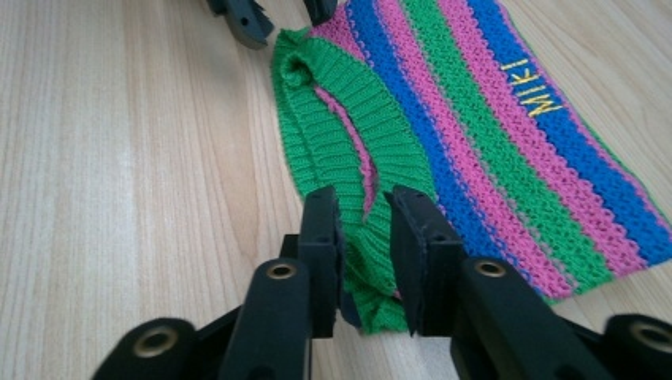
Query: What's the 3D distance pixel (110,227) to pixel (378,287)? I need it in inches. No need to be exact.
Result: 4 in.
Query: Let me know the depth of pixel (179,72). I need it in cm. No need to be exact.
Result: 17 cm.
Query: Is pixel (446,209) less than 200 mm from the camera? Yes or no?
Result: Yes.
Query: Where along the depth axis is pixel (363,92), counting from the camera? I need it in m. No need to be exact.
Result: 0.16 m.
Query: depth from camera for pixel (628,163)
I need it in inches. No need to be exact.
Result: 7 in.
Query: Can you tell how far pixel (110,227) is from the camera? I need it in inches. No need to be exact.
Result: 5 in.
